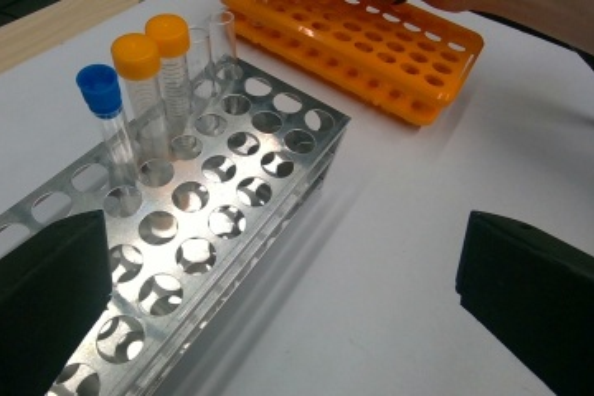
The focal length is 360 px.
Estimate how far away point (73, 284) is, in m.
0.071
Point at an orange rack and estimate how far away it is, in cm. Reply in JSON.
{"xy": [395, 53], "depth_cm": 31.8}
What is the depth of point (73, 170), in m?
0.187
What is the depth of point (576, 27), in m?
0.278
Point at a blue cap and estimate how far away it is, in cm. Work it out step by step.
Position in the image: (96, 78)
Edges: (83, 97), (118, 82)
Span in pixels = sqrt((118 - 83)^2 + (97 - 82)^2) = 38 px
Actual span: about 1.6 cm
Depth = focal length * actual span / span in pixels = 360 * 1.6 / 38 = 15.2 cm
